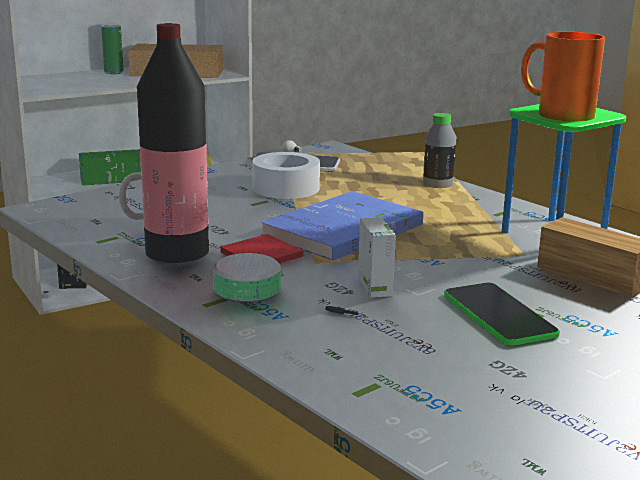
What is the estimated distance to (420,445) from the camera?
2.844 ft

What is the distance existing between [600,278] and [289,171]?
537mm

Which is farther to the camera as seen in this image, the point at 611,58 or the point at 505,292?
the point at 611,58

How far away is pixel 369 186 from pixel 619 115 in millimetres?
449

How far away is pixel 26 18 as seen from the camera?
252.0 centimetres

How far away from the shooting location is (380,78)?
4.195 m

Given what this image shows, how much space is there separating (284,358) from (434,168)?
2.186ft

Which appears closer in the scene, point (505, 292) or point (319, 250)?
point (505, 292)

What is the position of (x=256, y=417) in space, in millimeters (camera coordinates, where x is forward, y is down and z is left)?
(2039, 386, 138)

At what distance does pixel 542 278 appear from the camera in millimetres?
1242

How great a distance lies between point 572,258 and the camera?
1237 mm

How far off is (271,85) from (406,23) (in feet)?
2.344

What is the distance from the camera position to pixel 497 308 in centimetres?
113.1

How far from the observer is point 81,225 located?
1.402 metres

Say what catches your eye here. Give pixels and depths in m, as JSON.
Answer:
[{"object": "tile", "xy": [264, 247], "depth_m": 1.305}, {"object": "bottle", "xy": [439, 153], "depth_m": 1.581}]

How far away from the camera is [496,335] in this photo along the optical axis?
1.071 metres

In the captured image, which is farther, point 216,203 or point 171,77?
point 216,203

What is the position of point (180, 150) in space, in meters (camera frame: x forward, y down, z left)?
(1.218, -0.116, 0.181)
